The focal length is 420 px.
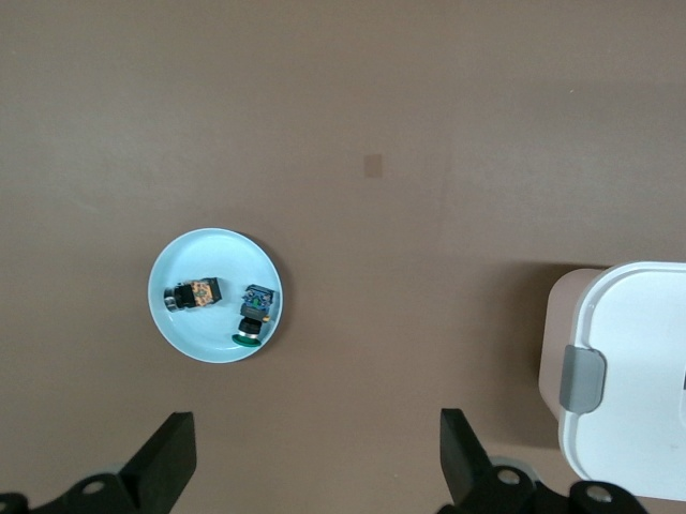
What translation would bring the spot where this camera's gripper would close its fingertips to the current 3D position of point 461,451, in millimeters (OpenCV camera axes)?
(44, -7, -44)

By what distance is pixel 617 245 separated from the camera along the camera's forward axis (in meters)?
0.532

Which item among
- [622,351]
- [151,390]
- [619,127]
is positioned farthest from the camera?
[151,390]

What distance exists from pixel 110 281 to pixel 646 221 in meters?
0.725

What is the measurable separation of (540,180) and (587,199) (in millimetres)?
65

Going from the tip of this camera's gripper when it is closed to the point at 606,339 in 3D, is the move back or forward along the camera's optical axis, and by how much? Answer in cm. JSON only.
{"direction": "forward", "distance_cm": 23.2}

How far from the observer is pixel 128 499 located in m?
0.099

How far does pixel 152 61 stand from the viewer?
549 mm

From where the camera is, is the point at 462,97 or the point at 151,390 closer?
the point at 462,97

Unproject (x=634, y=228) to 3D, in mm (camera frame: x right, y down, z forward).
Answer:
(369, -43, 529)

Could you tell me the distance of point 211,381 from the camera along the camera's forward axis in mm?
591

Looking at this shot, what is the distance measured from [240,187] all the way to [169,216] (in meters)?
0.108

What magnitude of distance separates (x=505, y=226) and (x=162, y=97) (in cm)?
48.6

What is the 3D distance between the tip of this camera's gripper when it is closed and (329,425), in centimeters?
45.4

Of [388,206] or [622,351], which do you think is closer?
[622,351]

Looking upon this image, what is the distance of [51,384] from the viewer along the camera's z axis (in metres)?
0.608

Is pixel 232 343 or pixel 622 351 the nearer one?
pixel 622 351

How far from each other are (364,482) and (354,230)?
35.9cm

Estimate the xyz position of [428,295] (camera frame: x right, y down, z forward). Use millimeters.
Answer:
(109, 45, 556)

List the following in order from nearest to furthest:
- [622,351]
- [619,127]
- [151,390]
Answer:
[622,351]
[619,127]
[151,390]

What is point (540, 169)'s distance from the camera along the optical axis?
1.737 feet

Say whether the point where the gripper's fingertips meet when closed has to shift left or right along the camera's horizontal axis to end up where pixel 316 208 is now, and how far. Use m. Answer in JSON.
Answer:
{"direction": "left", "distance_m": 0.029}

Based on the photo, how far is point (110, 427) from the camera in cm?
60.9

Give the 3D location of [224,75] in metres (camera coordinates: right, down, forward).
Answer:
(-0.160, -0.246, 0.544)

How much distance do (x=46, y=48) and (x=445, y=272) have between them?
0.615 meters

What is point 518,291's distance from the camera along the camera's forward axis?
1.796 feet

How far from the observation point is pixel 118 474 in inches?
4.41
